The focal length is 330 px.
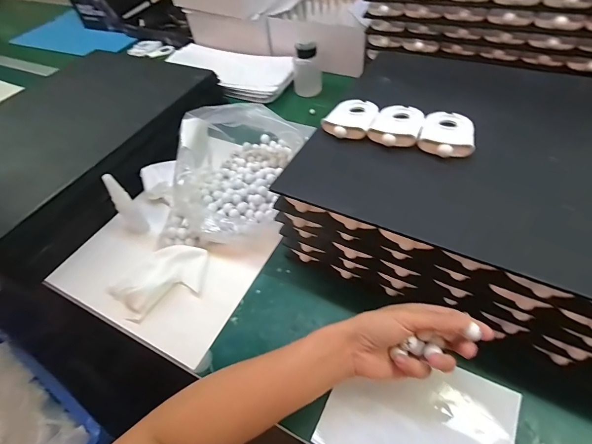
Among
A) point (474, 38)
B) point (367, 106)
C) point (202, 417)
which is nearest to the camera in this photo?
point (202, 417)

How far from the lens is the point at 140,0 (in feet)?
3.752

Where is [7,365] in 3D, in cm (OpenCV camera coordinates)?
(-59.1, 29.4, 68.0)

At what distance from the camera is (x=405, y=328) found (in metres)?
0.312

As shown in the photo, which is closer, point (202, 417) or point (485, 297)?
point (202, 417)

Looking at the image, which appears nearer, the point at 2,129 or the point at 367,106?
the point at 367,106

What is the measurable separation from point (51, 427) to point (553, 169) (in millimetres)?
959

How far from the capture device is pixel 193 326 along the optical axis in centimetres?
44.9

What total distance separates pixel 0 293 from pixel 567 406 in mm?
1095

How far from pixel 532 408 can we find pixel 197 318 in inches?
15.74

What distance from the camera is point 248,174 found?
56.8 cm

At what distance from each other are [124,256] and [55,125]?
461mm

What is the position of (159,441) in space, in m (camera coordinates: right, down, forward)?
(-0.124, 0.200, 0.303)

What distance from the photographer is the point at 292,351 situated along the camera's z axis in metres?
0.334

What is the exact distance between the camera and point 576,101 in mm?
486

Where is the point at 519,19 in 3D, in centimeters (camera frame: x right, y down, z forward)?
(31.6, -28.7, 47.0)

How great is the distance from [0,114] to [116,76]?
329mm

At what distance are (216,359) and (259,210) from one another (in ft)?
0.750

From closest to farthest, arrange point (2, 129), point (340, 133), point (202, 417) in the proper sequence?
point (202, 417) < point (340, 133) < point (2, 129)

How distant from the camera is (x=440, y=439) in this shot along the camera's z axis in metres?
0.330

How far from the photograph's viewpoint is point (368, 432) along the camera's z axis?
13.35 inches

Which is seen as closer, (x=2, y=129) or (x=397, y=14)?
(x=397, y=14)

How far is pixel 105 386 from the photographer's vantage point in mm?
1094
